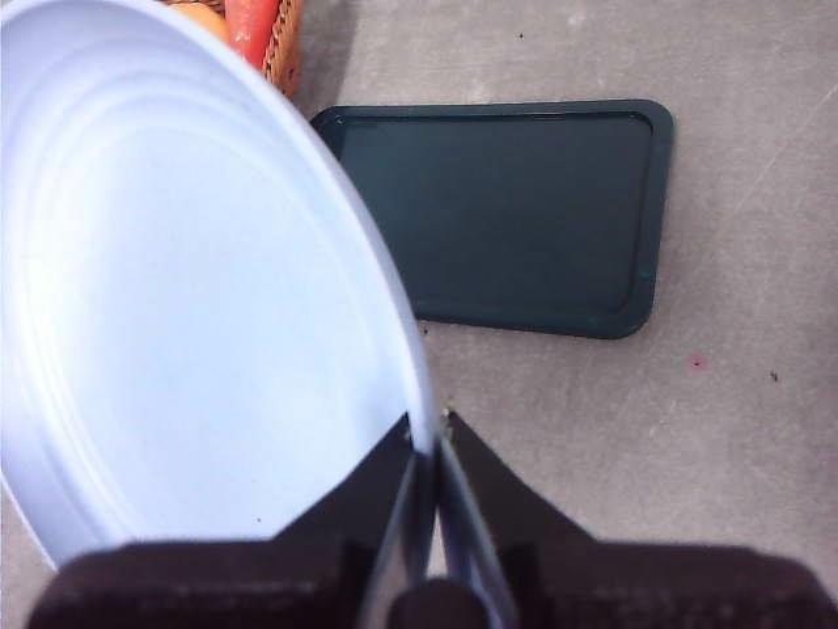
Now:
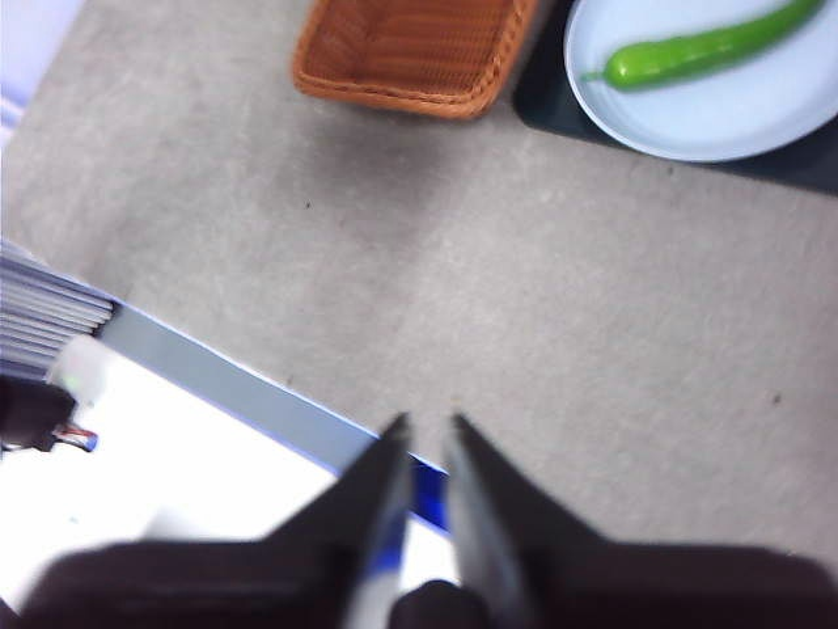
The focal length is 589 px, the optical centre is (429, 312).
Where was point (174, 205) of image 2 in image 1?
out of view
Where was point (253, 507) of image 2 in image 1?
out of view
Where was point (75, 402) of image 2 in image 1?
out of view
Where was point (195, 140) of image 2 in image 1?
out of view
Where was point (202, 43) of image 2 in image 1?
out of view
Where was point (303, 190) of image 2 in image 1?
hidden
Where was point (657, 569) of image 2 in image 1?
on the gripper
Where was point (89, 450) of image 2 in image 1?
out of view
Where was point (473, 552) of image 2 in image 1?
on the gripper
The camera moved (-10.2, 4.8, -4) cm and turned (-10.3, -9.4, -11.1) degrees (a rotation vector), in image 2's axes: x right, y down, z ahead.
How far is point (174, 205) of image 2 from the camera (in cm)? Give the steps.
Match in image 1: out of view, so can't triangulate
Depth: about 58.6 cm
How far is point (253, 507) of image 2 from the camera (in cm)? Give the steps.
Match in image 1: out of view, so can't triangulate
Depth: about 47.7 cm
